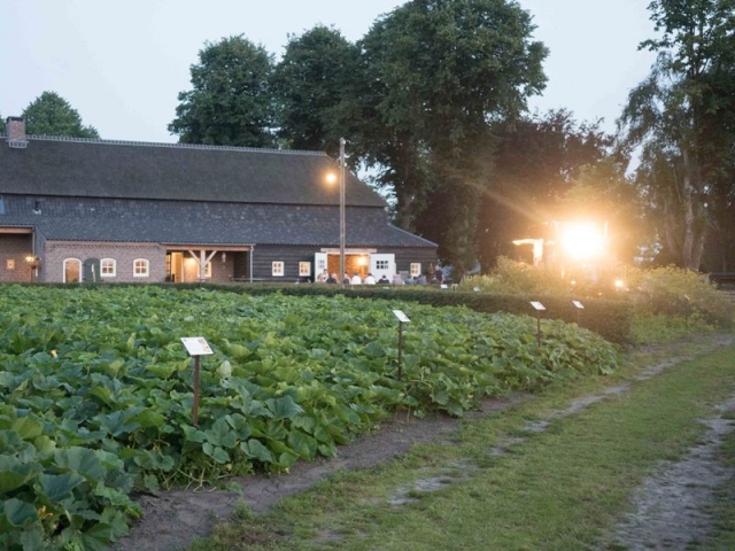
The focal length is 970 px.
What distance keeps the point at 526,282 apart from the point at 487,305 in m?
4.79

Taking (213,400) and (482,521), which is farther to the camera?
(213,400)

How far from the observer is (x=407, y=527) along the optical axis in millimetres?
6402

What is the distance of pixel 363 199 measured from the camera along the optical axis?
52.8 meters

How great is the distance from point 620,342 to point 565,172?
138 feet

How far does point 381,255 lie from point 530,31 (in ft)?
45.9

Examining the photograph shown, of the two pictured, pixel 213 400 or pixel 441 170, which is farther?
pixel 441 170

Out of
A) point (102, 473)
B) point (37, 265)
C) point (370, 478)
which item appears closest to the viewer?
point (102, 473)

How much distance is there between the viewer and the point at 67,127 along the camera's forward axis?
7450 cm

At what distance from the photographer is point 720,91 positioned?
43.5m

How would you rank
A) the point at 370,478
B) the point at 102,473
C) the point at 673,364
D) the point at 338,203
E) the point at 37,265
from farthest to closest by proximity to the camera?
the point at 338,203 → the point at 37,265 → the point at 673,364 → the point at 370,478 → the point at 102,473

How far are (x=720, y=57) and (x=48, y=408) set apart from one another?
41059 mm

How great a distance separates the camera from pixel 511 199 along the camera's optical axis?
2315 inches

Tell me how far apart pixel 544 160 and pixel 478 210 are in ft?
21.6

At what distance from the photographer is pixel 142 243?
150 feet

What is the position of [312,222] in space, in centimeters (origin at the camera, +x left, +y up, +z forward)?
(287, 281, 5128)

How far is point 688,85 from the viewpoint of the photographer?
4231 cm

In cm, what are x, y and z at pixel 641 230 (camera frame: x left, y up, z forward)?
(-1497, 248, 5325)

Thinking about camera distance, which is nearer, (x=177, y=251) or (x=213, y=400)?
(x=213, y=400)

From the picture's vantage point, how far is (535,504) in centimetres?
702

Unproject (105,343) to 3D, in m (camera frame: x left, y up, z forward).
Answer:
(2.78, -0.72, 10.31)

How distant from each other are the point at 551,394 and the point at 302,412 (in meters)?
5.47

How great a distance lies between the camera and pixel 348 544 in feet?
19.8
